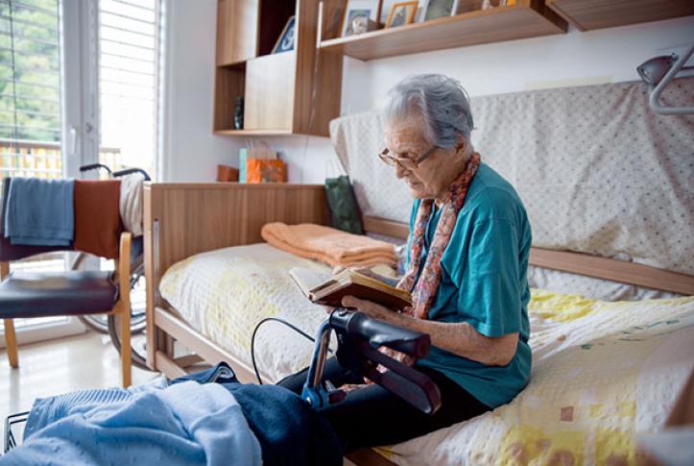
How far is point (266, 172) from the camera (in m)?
2.775
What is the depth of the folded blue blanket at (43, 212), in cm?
196.4
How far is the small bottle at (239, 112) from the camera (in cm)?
293.4
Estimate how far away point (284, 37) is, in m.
2.578
